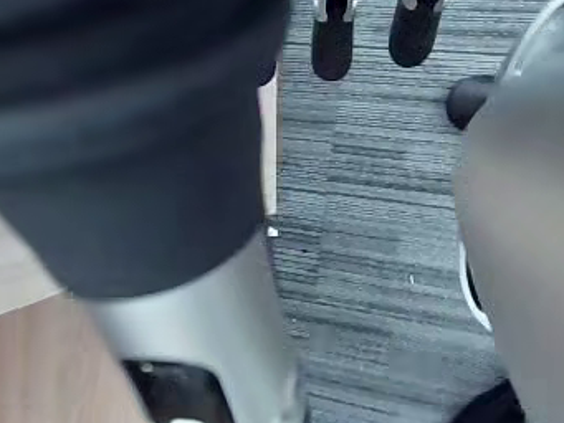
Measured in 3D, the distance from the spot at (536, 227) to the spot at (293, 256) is 0.481 m.
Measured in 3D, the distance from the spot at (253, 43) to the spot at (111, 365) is 0.612 m.
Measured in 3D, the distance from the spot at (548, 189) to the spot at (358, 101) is 0.452 m.
